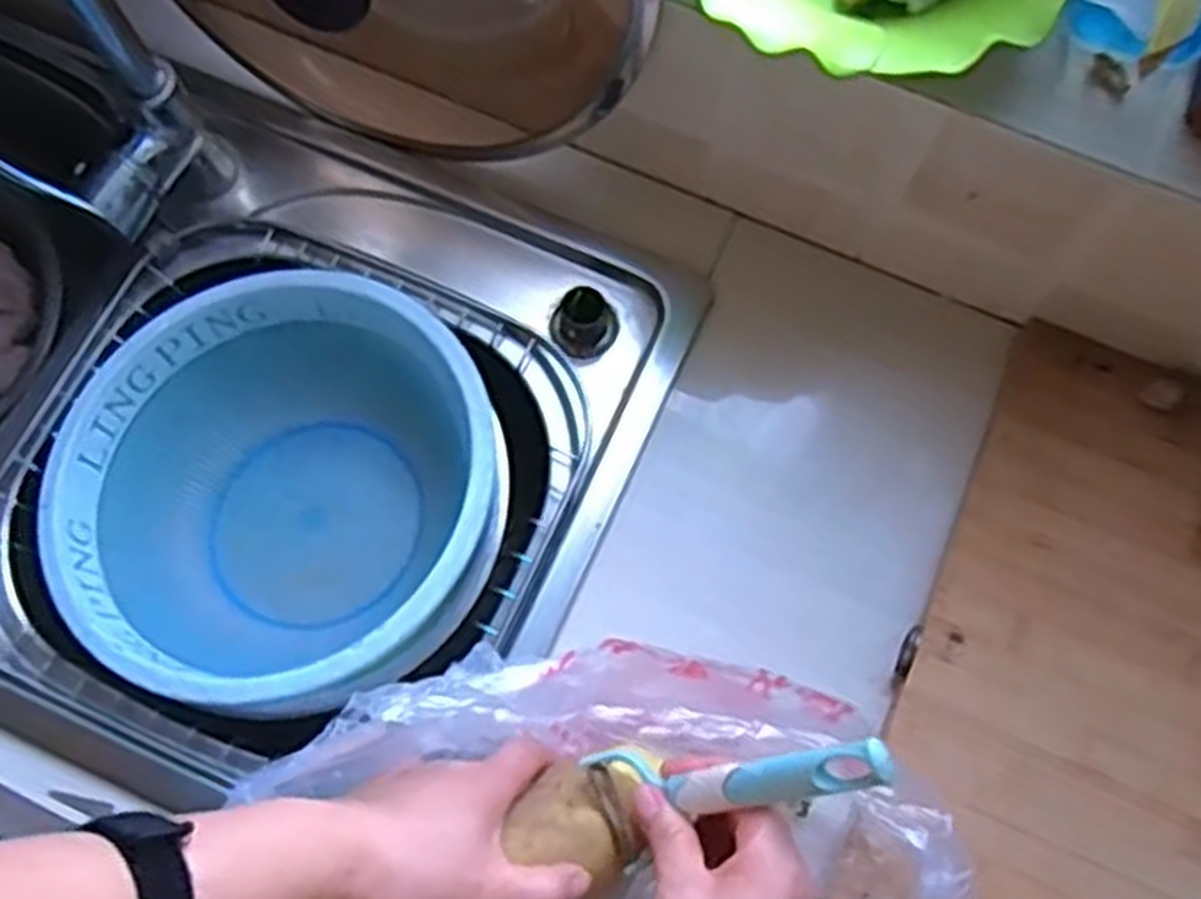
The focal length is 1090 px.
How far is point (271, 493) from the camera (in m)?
0.568
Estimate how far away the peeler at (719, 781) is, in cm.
46.9
